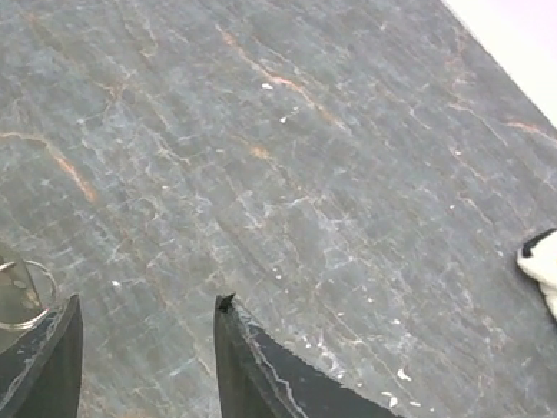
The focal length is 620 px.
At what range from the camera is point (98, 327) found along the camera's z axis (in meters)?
0.421

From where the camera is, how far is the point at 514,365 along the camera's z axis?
1.741ft

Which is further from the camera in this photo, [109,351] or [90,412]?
[109,351]

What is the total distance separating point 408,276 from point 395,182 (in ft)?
0.350

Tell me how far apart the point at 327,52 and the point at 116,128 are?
279 mm

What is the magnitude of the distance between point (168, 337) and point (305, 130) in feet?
0.891

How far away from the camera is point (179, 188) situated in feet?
1.726

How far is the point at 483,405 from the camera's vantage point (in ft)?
1.628

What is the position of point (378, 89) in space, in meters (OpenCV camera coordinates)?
(0.102, -0.127, 0.703)

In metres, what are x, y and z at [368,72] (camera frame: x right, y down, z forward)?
(0.094, -0.149, 0.718)

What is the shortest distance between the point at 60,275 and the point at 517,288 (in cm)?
39.4

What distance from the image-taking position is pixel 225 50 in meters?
0.660

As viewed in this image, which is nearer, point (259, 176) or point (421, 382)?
point (421, 382)

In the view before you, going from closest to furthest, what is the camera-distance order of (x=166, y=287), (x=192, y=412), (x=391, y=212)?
(x=192, y=412)
(x=166, y=287)
(x=391, y=212)

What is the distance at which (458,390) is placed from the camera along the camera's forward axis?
0.497 meters

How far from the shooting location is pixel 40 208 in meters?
0.464

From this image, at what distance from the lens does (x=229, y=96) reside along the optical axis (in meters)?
0.618

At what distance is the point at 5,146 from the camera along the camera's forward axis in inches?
19.25

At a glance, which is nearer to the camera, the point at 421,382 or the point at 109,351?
the point at 109,351

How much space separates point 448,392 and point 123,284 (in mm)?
258

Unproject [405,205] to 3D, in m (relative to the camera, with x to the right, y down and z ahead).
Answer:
(0.113, -0.002, 0.605)

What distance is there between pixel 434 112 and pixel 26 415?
67.6 centimetres

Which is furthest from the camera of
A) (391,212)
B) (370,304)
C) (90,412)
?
(391,212)
